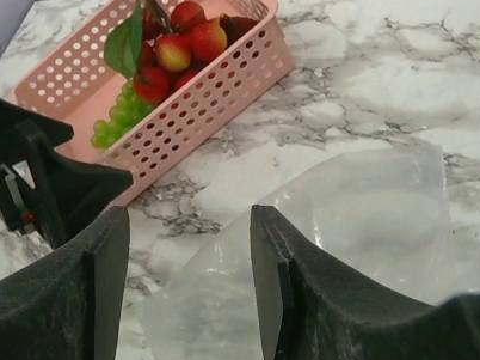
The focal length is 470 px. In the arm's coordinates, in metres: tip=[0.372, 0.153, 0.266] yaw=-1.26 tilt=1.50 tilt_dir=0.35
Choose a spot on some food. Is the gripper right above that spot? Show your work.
Food: pixel (173, 48)
Spot straight below the gripper: (362, 356)
Offset right in the image ≈ -0.108 m
Offset up in the image ≈ 0.279 m
Image right, in the arm's axes = (cos(yaw), sin(yaw)) = (cos(-1.26), sin(-1.26)) = (0.306, -0.952)
Image up, in the arm's axes = (-sin(yaw), cos(yaw)) = (0.952, 0.306)
Move = offset right × image right + offset up × image up = -0.108 × (0.306, -0.952) + 0.279 × (0.952, 0.306) = (0.233, 0.188) m
New position = tip + move = (0.372, 0.153) + (0.233, 0.188) = (0.605, 0.341) m
Distance to move = √(0.233² + 0.188²) = 0.299 m
Lined up (within 0.02 m)? 0.299 ≥ 0.02, so no
